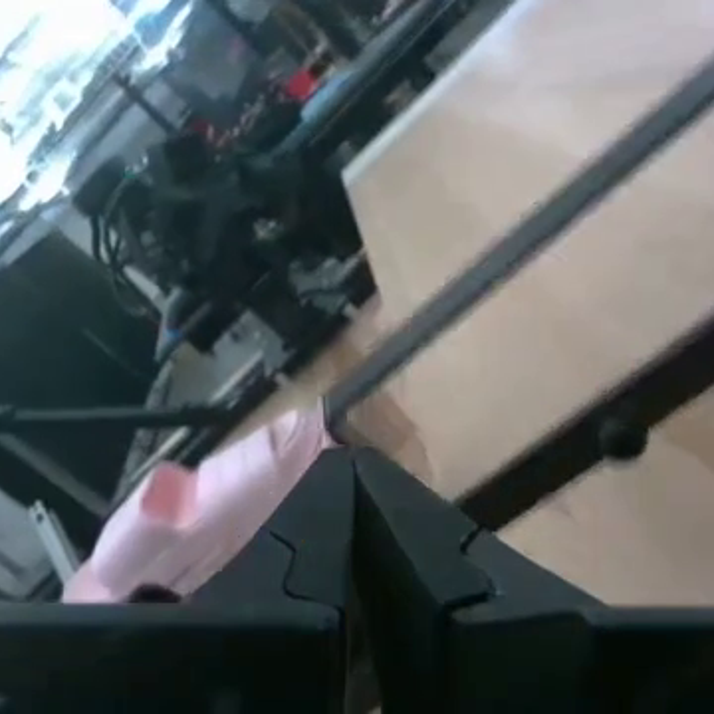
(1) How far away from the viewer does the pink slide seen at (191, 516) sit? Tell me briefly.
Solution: Roughly 0.492 m from the viewpoint.
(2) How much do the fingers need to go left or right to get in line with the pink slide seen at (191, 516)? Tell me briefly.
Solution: Just about 0.084 m to the left.
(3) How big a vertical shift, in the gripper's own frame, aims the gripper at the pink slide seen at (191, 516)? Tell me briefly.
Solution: I'd say 0.229 m down.
